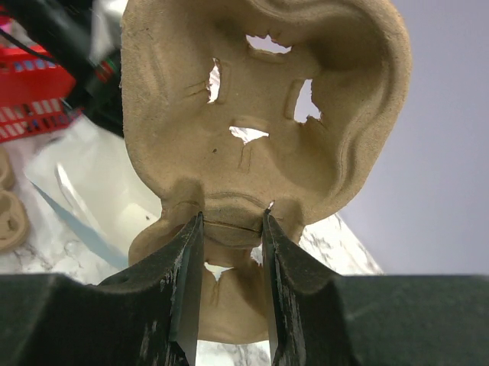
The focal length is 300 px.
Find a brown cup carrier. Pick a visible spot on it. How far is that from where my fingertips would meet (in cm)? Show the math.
Where the fingertips would meet: at (234, 224), depth ~ 14.9 cm
Brown cup carrier: at (348, 45), depth ~ 11.1 cm
Forward = object depth - fingertip depth = 11.1 - 14.9 = -3.8 cm
Right of the fingertips ~ 4.4 cm
Down from the fingertips ~ -7.2 cm
Straight-line distance = sqrt(forward**2 + right**2 + down**2) = sqrt((-3.8)**2 + 4.4**2 + (-7.2)**2) = 9.3 cm
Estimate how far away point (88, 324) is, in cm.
4.3
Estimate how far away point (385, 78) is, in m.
0.105
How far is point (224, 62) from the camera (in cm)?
14.0
